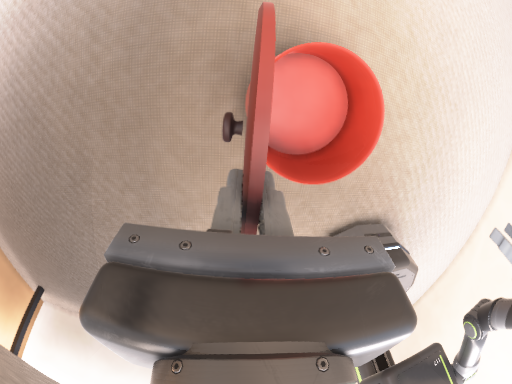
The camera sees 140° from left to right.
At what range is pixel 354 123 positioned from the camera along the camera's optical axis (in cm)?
49.9

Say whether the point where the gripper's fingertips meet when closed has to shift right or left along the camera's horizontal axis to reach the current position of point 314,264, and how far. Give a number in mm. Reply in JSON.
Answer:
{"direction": "right", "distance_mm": 25}

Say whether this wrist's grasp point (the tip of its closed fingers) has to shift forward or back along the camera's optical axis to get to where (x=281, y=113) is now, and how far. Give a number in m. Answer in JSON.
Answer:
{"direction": "forward", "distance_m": 0.363}

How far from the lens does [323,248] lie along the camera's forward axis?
0.242 feet

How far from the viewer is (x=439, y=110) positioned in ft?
1.767

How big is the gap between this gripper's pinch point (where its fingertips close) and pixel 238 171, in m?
0.015

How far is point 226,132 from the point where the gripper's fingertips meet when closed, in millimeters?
84

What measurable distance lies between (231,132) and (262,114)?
0.132m

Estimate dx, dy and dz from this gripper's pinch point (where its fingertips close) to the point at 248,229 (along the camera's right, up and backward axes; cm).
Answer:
(0.0, -3.3, 3.0)

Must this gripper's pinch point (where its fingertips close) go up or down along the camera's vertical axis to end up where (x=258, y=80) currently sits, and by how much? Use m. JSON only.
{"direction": "up", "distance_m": 0.048}

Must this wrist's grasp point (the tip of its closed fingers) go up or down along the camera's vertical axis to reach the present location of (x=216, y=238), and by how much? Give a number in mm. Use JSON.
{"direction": "down", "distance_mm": 26}

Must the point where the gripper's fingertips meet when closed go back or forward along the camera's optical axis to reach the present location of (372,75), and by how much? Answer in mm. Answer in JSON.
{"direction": "forward", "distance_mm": 172}

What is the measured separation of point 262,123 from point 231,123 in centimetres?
13.0

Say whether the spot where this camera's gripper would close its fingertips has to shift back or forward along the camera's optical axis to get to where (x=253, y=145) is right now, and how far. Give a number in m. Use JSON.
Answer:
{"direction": "back", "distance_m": 0.060}

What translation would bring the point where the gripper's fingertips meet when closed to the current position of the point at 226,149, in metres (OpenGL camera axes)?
(-0.078, 0.110, -0.409)

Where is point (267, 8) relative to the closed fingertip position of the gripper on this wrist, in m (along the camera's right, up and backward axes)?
(0.013, 0.119, 0.058)

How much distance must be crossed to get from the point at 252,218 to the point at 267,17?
0.130m

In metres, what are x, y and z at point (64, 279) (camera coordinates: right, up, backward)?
(-1.260, -0.576, -0.874)

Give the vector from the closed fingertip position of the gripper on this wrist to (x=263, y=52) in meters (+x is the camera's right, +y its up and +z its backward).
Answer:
(0.009, 0.066, 0.069)

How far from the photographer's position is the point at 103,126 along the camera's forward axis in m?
0.485
